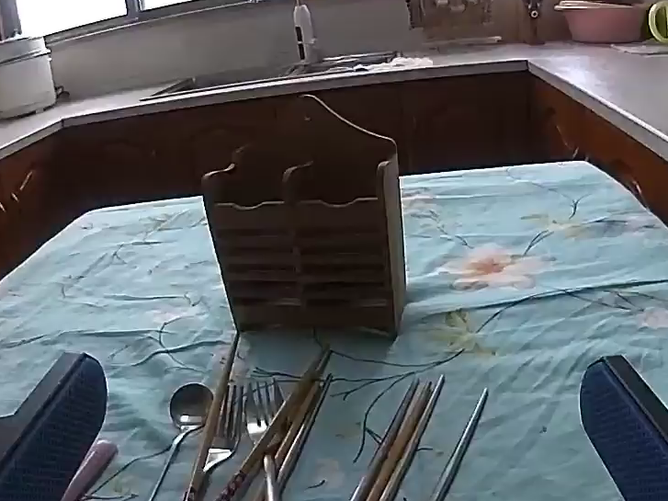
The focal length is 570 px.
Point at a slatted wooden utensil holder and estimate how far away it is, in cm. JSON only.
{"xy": [307, 202], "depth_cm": 42.1}
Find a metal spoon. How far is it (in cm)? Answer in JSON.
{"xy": [189, 405], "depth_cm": 37.3}
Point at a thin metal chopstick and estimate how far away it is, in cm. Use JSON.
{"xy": [363, 488], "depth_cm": 29.2}
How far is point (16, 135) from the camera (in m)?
1.485
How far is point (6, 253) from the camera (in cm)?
133.7
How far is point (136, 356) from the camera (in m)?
0.446
